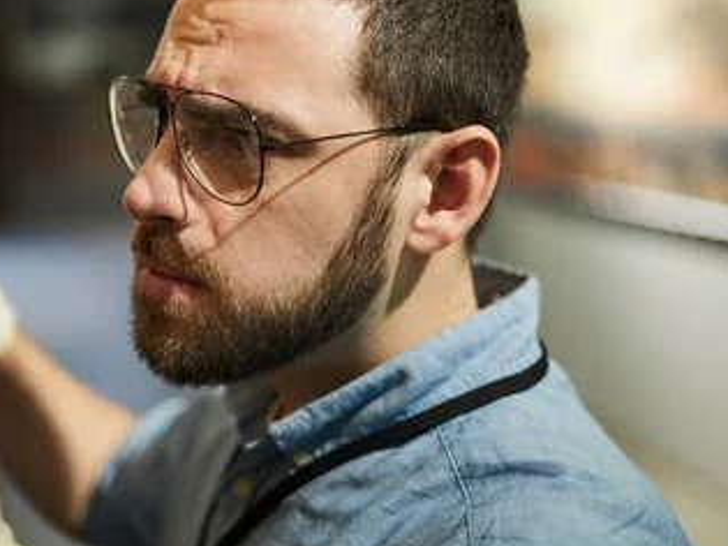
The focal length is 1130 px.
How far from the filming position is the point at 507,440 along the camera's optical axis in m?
1.14

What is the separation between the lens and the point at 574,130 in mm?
5007

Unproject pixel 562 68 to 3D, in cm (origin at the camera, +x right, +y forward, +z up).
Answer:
(87, 507, 90)

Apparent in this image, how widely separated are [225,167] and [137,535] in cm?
72

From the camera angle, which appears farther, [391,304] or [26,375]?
[26,375]

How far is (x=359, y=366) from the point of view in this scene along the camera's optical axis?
131 cm

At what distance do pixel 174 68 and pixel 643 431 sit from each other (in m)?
3.81

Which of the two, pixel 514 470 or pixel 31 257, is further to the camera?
pixel 31 257

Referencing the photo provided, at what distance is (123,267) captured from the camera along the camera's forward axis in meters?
9.42

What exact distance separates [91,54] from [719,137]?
10.0 m

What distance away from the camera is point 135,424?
1728 mm

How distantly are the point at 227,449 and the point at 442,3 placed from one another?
63 centimetres

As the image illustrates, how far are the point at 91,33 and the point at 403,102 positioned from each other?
39.8 feet

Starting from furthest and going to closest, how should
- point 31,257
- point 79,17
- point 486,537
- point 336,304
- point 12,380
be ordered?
1. point 79,17
2. point 31,257
3. point 12,380
4. point 336,304
5. point 486,537

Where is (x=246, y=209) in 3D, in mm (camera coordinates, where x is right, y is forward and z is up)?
(-124, 1181, 67)

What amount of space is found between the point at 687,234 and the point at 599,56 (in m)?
0.93

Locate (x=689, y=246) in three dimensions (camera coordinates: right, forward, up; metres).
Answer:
(1.17, 4.24, 0.10)

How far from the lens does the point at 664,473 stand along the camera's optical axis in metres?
4.43

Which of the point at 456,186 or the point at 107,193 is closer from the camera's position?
the point at 456,186

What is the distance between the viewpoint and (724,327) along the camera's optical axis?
4096 mm

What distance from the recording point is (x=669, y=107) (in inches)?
168

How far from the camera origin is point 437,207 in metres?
1.30

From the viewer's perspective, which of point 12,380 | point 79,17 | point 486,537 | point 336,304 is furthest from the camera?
point 79,17
